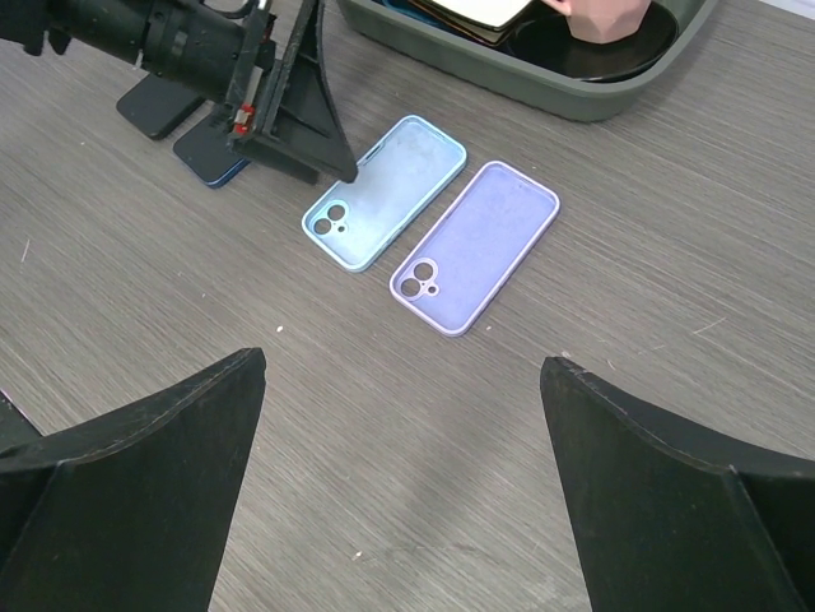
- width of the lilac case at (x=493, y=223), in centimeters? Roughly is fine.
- 8 cm
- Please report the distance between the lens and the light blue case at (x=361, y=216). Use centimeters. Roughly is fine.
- 44 cm
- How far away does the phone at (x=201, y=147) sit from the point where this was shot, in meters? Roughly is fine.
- 0.48 m
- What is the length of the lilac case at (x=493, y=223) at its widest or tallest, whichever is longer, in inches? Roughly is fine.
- 6 in
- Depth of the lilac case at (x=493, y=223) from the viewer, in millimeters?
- 420 mm
